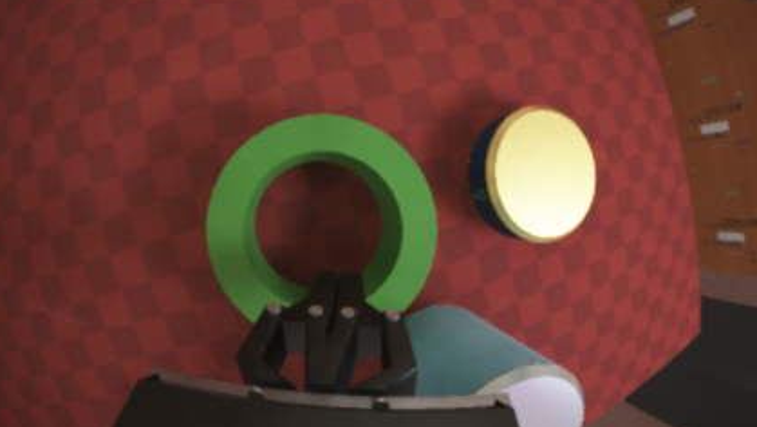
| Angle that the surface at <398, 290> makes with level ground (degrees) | 0 |
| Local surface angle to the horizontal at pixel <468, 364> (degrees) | 90 |
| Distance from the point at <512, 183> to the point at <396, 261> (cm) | 8 |
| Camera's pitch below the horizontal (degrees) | 78 |
